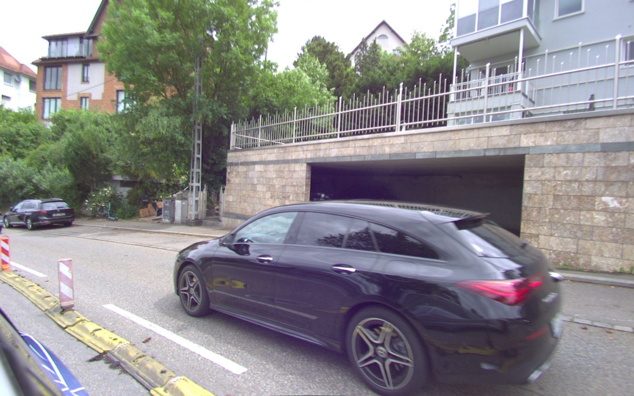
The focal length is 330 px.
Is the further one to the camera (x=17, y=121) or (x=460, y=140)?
(x=17, y=121)

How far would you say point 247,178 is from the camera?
1353 centimetres

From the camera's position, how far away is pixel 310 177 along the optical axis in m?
11.2

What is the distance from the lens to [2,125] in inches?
1046

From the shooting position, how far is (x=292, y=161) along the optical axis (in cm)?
1158

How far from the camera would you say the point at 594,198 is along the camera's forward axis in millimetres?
5755

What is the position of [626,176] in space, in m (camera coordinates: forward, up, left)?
(5.47, 0.33, -5.22)

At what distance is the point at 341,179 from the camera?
2004 cm

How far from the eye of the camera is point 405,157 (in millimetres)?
8375

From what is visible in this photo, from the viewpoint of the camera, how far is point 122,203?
785 inches

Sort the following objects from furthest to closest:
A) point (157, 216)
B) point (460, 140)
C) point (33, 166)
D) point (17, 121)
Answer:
point (17, 121) > point (33, 166) > point (157, 216) > point (460, 140)

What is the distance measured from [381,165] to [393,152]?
2783mm

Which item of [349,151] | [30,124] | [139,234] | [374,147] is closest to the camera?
[374,147]

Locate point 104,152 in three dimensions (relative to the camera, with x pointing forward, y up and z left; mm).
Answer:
(20020, 2598, 12640)

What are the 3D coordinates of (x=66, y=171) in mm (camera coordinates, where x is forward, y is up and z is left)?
(21391, 1598, 15955)

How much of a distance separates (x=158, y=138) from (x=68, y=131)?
1287cm

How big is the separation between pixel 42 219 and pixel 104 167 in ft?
15.5

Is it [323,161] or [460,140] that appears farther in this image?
[323,161]

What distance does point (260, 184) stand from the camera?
42.3 ft

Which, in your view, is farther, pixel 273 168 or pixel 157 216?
pixel 157 216

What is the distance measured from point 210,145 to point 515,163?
13.3 metres

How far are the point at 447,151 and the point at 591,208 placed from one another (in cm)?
283

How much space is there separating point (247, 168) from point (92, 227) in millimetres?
9330
